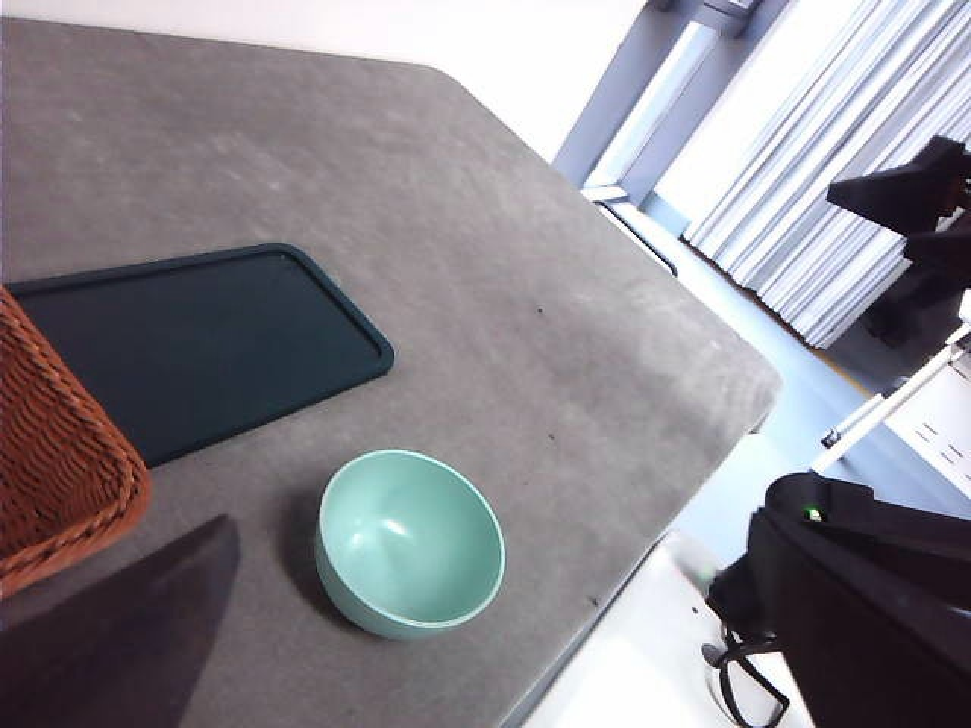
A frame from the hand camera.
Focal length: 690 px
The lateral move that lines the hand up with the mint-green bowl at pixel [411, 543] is 0.058 m left.
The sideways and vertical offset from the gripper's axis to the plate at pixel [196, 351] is 0.216 m left and 0.094 m down.
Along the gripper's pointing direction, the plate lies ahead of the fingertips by 0.362 m.
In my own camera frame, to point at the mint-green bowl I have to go down.
